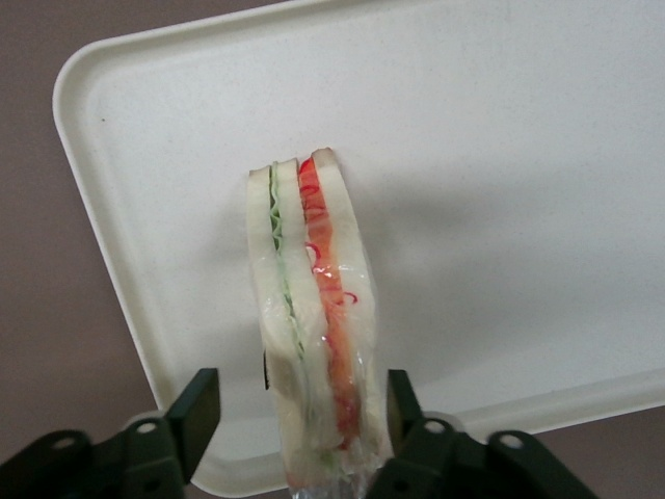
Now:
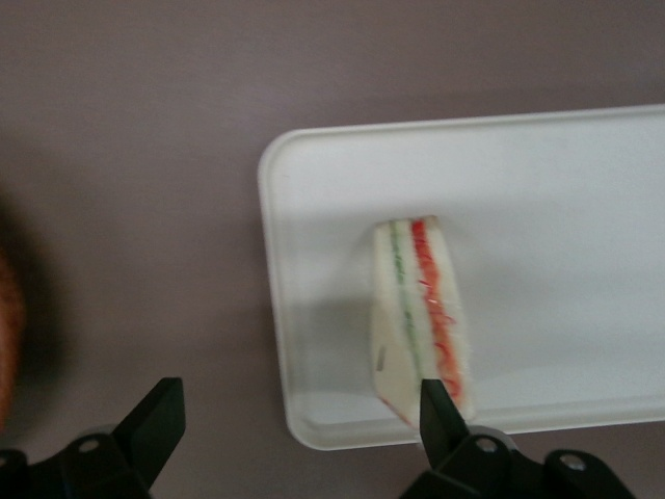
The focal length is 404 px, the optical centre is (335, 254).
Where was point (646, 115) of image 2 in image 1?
out of view
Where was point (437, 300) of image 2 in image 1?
[331, 270]
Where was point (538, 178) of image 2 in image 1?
[476, 73]
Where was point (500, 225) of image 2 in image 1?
[431, 151]
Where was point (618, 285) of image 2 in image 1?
[614, 217]
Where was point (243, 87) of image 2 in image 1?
out of view
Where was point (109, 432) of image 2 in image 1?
on the gripper
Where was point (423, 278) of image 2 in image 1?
[311, 239]
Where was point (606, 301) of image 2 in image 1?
[599, 243]
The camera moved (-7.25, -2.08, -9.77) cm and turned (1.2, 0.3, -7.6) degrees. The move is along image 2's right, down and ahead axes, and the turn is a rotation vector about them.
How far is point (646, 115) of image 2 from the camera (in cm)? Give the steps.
Match in image 1: out of view, so can't triangulate
Depth ~ 30.1 cm
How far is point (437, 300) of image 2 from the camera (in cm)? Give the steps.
Match in image 1: (331, 270)
Lens distortion: small
Corrected for the turn = (331, 270) rotated by (-1.2, -0.3, 7.6) degrees = (326, 278)
Disparity in x = 326 - 437 = -111 px
Pixels from centre = 326 - 335 = -9 px
Depth = (focal length * move right - pixels from centre * move ahead) / disparity = (404 * (-7.25) - (-9) * (-9.77)) / (-111) = (-2929 - 87.93) / (-111) = -3016.93 / (-111) = 27.2 cm
